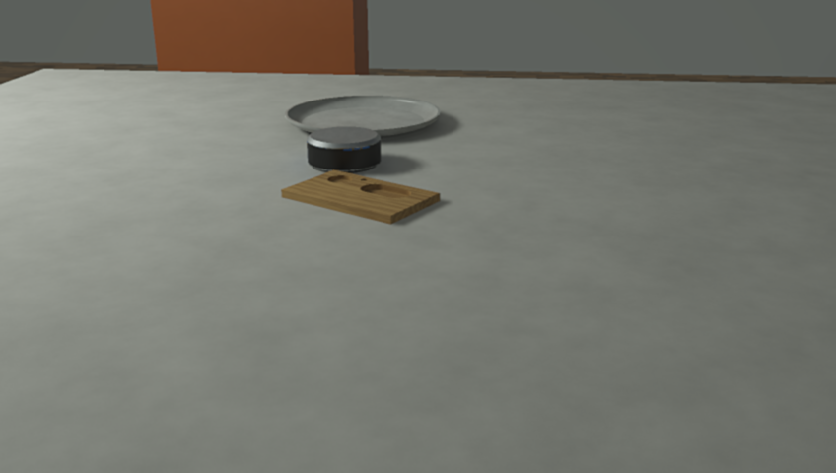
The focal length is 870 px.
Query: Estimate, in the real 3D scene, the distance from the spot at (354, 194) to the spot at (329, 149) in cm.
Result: About 10.5 cm.
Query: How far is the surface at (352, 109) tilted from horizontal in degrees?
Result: About 2°.
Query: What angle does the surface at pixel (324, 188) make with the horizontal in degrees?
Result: About 0°.
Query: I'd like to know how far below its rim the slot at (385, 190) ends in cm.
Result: About 0.7 cm.
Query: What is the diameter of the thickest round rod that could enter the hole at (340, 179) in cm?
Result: About 2.7 cm.
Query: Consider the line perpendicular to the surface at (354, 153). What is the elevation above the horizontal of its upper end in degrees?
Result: About 0°.
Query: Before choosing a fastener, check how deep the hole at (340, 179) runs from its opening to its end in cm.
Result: About 0.5 cm.
